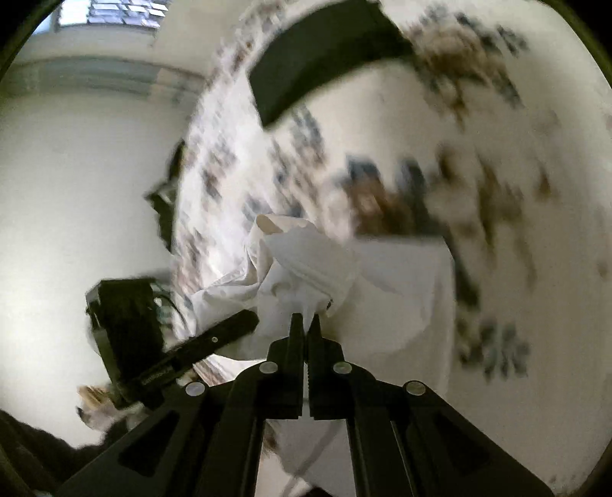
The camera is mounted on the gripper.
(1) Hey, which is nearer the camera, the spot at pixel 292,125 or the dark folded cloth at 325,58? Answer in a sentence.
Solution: It looks like the dark folded cloth at 325,58 is nearer.
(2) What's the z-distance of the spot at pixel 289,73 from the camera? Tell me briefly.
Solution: Somewhere near 287 millimeters.
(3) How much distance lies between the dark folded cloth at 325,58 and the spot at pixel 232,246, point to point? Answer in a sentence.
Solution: I'd say 373 millimeters.
